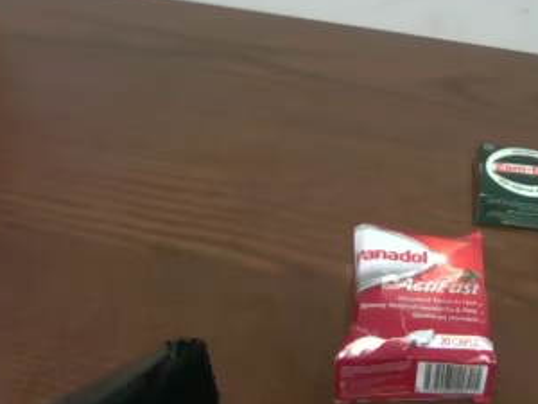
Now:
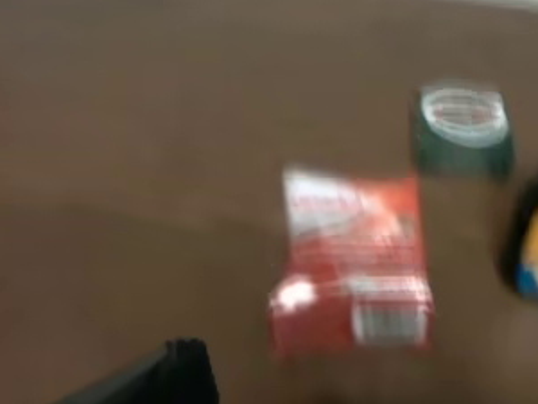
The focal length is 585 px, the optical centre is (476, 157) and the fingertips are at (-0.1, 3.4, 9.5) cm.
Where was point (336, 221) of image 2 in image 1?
[402, 274]
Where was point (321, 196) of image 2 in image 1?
[388, 248]
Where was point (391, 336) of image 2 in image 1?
[453, 392]
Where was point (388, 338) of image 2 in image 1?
[450, 394]
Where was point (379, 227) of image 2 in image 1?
[444, 282]
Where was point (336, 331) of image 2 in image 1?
[399, 384]
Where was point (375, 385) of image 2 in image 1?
out of view
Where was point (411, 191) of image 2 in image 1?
[476, 247]
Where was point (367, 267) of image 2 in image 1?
[433, 323]
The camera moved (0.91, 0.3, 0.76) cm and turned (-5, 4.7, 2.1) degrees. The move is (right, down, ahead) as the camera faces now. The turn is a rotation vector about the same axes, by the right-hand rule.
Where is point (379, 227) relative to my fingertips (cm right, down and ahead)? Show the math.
In image 1: (444, 282)
Lens distortion: small
With the camera's turn undone = (444, 282) rotated by (5, -4.7, -2.1) degrees = (400, 232)
Shift in x = 400 - 379 = 21 px
Pixels from centre = 400 - 476 = -76 px
Depth = (focal length * move right - pixels from centre * move ahead) / shift = (585 * 0.91 - (-76) * 0.76) / 21 = (532.35 - (-57.76)) / 21 = 590.11 / 21 = 28.1 cm
Right of the camera = (x - centre x) * depth / focal length = (379 - 476) * 28.1 / 585 = -4.7 cm
Down from the camera = (y - centre y) * depth / focal length = (227 - 157) * 28.1 / 585 = 3.4 cm
Offset = (right, down, depth) - fingertips = (-4.7, 3.4, 28.1) - (-0.1, 3.4, 9.5) = (-4.6, 0.0, 18.6) cm
Is that point where the fingertips would close? no
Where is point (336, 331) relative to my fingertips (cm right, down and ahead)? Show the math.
In image 1: (399, 384)
Lens distortion: small
With the camera's turn undone = (399, 384) rotated by (5, -4.7, -2.1) degrees = (360, 333)
Shift in x = 360 - 336 = 24 px
Pixels from centre = 360 - 476 = -116 px
Depth = (focal length * move right - pixels from centre * move ahead) / shift = (585 * 0.91 - (-116) * 0.76) / 24 = (532.35 - (-88.16)) / 24 = 620.51 / 24 = 25.9 cm
Right of the camera = (x - centre x) * depth / focal length = (336 - 476) * 25.9 / 585 = -6.2 cm
Down from the camera = (y - centre y) * depth / focal length = (331 - 157) * 25.9 / 585 = 7.7 cm
Offset = (right, down, depth) - fingertips = (-6.2, 7.7, 25.9) - (-0.1, 3.4, 9.5) = (-6.1, 4.3, 16.4) cm
Is that point where the fingertips would close? no
